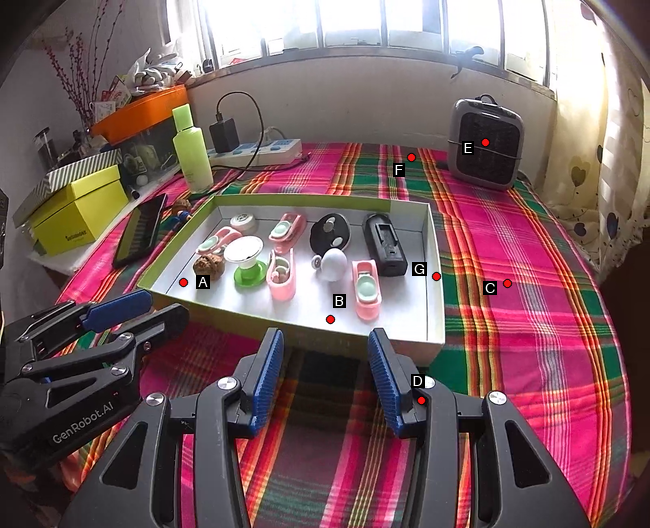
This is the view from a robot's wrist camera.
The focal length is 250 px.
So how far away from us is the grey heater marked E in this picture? Seen from the camera, the grey heater marked E lies at a depth of 264mm.
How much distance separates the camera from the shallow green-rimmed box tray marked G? The distance between the lens and the shallow green-rimmed box tray marked G is 164mm.
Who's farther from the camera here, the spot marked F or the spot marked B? Looking at the spot marked F and the spot marked B, the one further back is the spot marked F.
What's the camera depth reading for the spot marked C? The spot marked C appears at a camera distance of 188mm.
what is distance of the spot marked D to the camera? The depth at the spot marked D is 72mm.
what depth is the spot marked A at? Seen from the camera, the spot marked A lies at a depth of 222mm.
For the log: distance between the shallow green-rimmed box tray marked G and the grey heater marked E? In the real scene, the shallow green-rimmed box tray marked G and the grey heater marked E are separated by 261mm, point to point.
